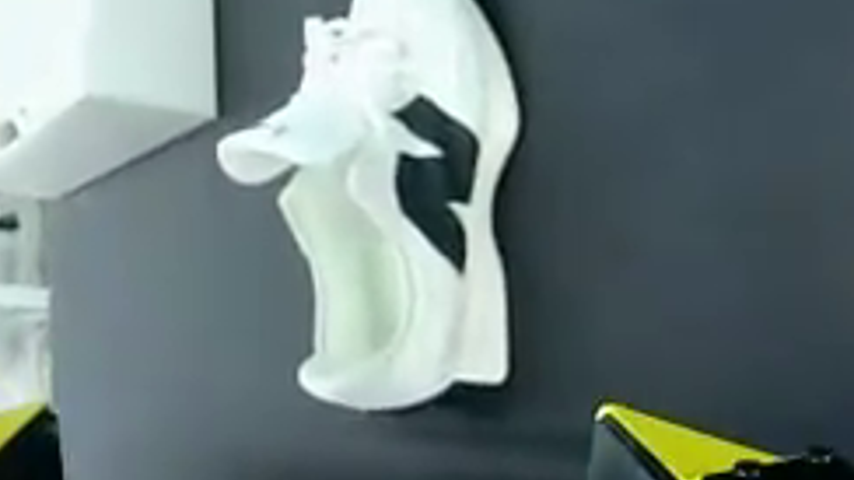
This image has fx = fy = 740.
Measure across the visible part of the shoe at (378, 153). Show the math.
True size ≈ 23.3 cm
Edges: (331, 23), (462, 382)
Size in the image = √((462 − 331)² + (382 − 23)²) = 382 px
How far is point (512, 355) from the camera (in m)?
0.432
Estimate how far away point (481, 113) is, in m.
0.441
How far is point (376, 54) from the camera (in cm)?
44.3
